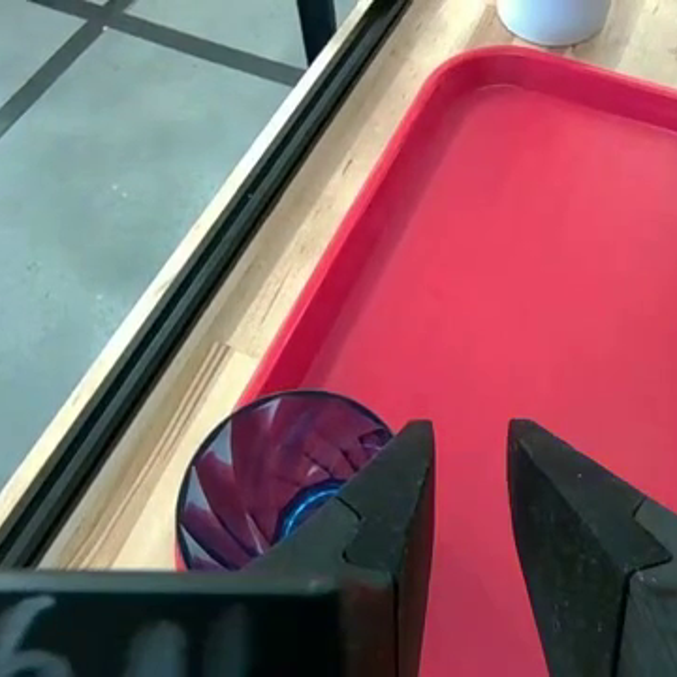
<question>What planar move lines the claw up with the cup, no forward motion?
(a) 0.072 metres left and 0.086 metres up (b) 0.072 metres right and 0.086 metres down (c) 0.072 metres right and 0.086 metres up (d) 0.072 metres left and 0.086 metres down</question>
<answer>(d) 0.072 metres left and 0.086 metres down</answer>
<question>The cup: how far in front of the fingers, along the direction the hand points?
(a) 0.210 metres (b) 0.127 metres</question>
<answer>(b) 0.127 metres</answer>
